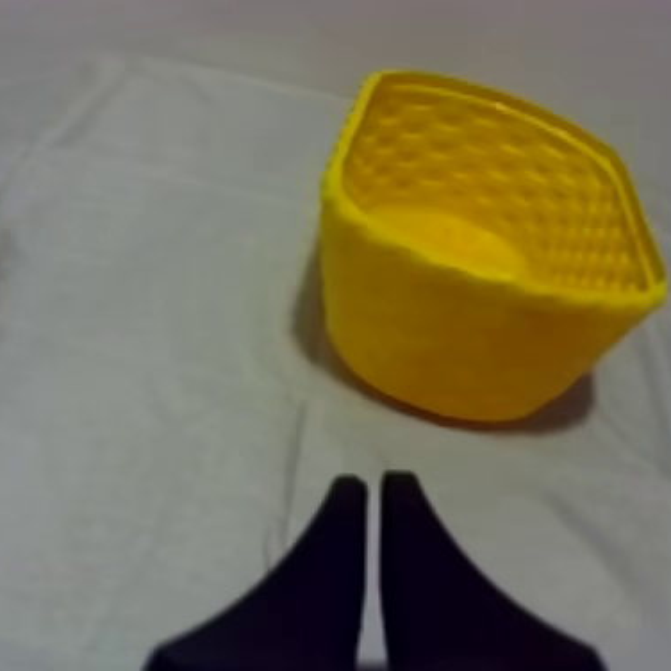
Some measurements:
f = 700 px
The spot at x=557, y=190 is 58 mm above the table.
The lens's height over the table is 270 mm.
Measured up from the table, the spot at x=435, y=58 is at 55 mm.
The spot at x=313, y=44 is 39 mm above the table.
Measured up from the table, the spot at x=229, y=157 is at 0 mm.
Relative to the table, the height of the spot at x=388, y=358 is 33 mm.
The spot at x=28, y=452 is 0 mm above the table.
